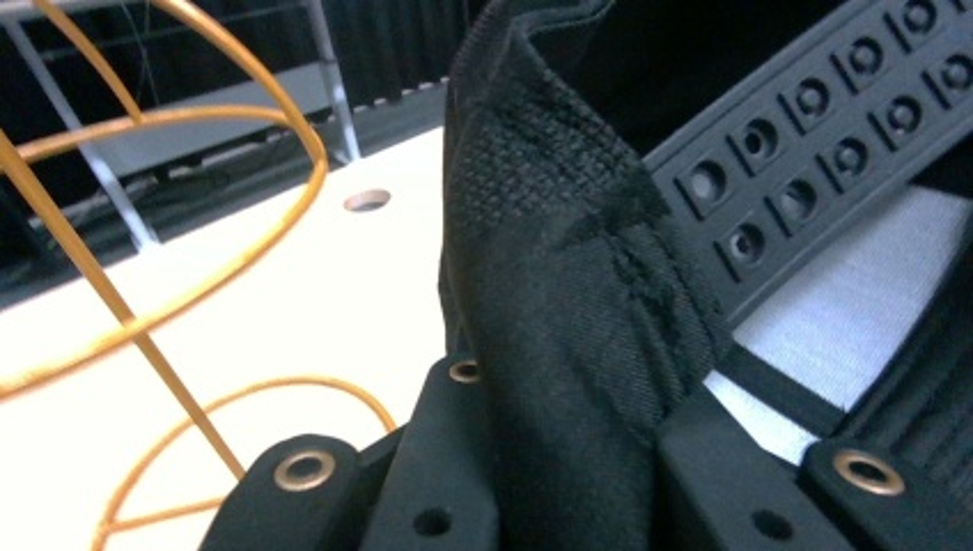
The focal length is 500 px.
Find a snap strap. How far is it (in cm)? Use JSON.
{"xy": [827, 150], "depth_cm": 8.9}
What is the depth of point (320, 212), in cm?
49.2
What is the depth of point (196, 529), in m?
0.252
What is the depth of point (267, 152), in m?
2.056
